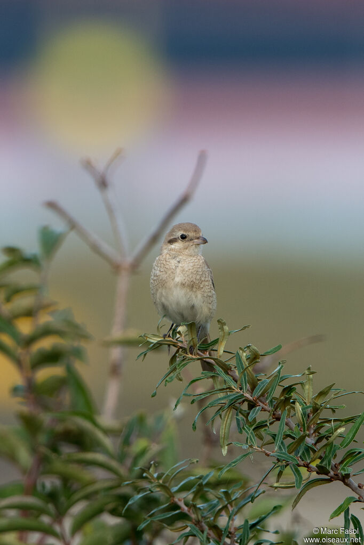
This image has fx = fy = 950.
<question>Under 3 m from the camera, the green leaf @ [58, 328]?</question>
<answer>Yep.</answer>
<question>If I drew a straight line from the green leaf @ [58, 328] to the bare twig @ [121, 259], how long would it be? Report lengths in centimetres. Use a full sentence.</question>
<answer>In the real scene, the green leaf @ [58, 328] and the bare twig @ [121, 259] are separated by 15.8 cm, point to point.</answer>
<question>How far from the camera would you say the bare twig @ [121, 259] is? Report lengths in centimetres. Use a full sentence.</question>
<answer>The bare twig @ [121, 259] has a depth from the camera of 129.2 cm.</answer>
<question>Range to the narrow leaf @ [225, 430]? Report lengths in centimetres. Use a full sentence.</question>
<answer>From the lens, the narrow leaf @ [225, 430] is about 87.1 cm away.</answer>
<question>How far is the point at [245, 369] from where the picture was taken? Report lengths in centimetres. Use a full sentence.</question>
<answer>The distance from the camera to the point at [245, 369] is 84.1 cm.</answer>
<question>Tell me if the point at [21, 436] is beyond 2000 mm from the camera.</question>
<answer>Nope.</answer>
